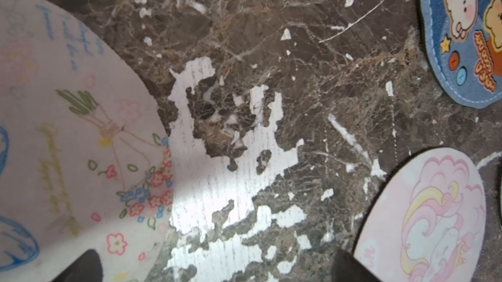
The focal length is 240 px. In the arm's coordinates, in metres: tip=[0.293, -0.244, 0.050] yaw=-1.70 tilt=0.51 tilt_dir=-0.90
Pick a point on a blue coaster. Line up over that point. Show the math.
Blue coaster: pixel (477, 58)
Where the gripper would land: (190, 214)
Gap right in the picture ≈ 0.250 m
Gap up in the picture ≈ 0.091 m
Picture right, in the arm's axes = (cos(yaw), sin(yaw)) = (cos(-1.70), sin(-1.70)) = (-0.129, -0.992)
Picture up, in the arm's axes = (-sin(yaw), cos(yaw)) = (0.992, -0.129)
Move = gap right × picture right + gap up × picture up = 0.250 × (-0.129, -0.992) + 0.091 × (0.992, -0.129) = (0.058, -0.260) m
Goal = tip + move = (0.293, -0.244) + (0.058, -0.260) = (0.351, -0.504) m
Distance to move = √(0.058² + (-0.260)²) = 0.266 m
Lined up already (within 0.02 m)? 0.266 ≥ 0.02, so no
